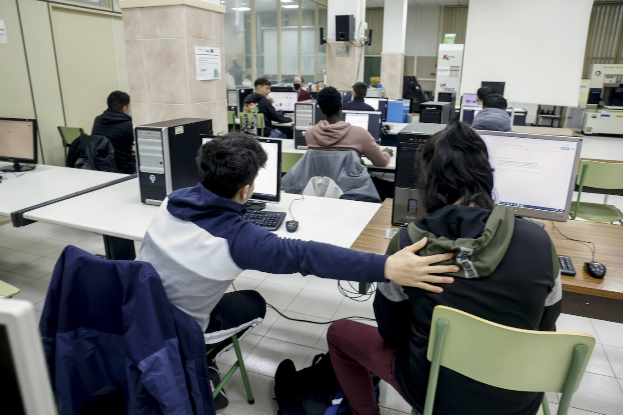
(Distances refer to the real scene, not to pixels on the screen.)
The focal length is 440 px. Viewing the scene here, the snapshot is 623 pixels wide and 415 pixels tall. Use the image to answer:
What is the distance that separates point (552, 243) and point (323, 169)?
5.93ft

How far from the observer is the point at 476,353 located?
110 centimetres

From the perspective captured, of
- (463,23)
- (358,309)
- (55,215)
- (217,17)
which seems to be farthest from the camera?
(463,23)

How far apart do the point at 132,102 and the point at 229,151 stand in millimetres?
2404

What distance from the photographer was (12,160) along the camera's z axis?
3.16 metres

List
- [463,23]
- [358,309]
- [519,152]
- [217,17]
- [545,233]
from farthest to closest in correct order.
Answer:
[463,23]
[217,17]
[358,309]
[519,152]
[545,233]

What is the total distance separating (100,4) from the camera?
16.2ft

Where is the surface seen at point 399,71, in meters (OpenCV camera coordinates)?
(1.84, -2.85, 9.30)

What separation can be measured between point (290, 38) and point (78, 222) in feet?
30.3

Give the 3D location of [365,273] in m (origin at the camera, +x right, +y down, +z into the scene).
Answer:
(0.16, 0.19, 1.31)

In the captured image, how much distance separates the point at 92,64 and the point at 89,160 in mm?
1924

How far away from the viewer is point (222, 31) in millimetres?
3600

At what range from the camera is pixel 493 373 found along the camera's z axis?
1.09 metres

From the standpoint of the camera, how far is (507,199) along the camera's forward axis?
6.45 ft

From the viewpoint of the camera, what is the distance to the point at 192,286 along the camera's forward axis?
1.36 m

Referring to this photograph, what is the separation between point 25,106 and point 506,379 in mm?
4659

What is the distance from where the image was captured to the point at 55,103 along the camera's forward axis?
178 inches

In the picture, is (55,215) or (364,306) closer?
(55,215)

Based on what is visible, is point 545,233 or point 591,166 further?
point 591,166

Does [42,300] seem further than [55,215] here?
Yes

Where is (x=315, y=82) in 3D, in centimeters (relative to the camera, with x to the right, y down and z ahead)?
(10, -341, 1209)

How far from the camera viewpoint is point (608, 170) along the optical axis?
2924 millimetres

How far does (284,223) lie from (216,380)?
77cm
